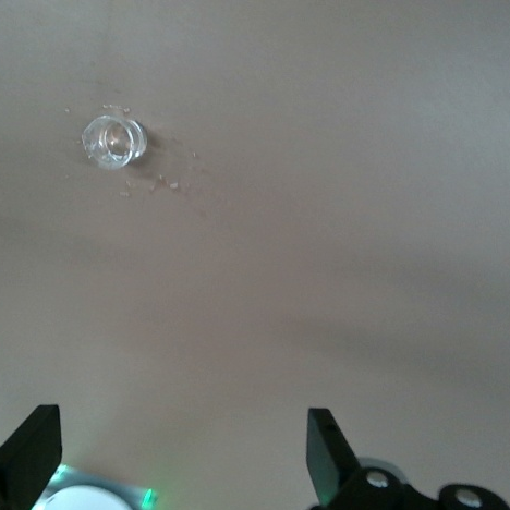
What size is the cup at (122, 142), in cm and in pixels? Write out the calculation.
Real size: about 7.2 cm
Opposite edges: (82, 142), (146, 142)
Apparent size = 146 - 82 = 64 px
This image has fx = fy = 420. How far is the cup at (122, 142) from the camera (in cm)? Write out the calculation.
Depth = focal length * real size / apparent size = 420 * 7.2 / 64 = 47.2 cm
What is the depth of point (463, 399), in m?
0.518
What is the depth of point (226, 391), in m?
0.546
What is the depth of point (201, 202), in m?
0.467
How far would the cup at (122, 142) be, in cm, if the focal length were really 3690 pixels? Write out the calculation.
Depth = focal length * real size / apparent size = 3690 * 7.2 / 64 = 415.1 cm
